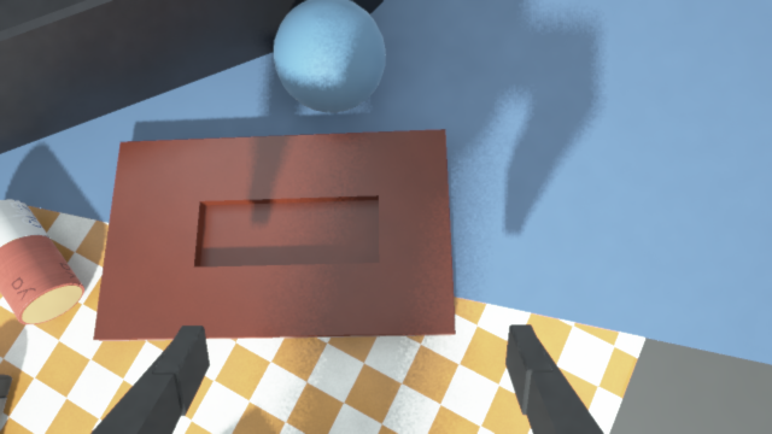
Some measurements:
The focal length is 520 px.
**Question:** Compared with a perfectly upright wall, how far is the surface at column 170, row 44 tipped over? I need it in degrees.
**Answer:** About 0°

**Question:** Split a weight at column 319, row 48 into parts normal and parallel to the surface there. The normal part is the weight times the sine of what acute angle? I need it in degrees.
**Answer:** About 65°

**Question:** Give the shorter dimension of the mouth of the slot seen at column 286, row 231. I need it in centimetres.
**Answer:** About 3.0 centimeters

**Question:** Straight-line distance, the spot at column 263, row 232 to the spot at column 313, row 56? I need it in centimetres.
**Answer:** About 7.9 centimeters

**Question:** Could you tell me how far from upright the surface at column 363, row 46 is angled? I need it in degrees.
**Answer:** About 42°

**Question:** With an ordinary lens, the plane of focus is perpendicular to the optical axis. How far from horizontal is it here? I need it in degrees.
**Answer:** About 16°

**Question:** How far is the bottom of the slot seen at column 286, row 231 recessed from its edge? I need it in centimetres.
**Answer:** About 0.6 centimeters

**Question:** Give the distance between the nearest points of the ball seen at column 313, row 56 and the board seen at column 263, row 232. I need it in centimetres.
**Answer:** About 0.9 centimeters

